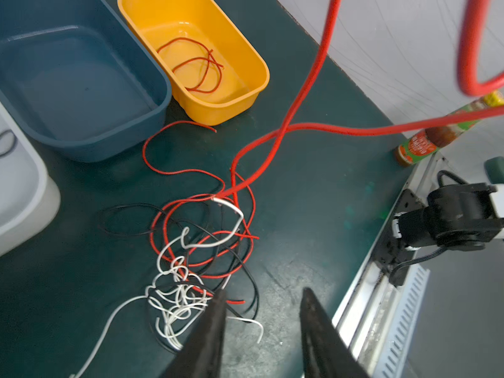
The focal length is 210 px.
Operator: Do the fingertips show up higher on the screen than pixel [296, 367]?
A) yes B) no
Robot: A
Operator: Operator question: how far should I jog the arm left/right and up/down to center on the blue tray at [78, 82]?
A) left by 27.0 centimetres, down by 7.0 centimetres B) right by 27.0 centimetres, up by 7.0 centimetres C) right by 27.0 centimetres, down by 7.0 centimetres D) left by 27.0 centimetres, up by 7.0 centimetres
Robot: D
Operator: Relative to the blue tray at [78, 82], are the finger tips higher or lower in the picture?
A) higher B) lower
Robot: B
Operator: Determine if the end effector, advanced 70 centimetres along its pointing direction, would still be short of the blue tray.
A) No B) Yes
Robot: A
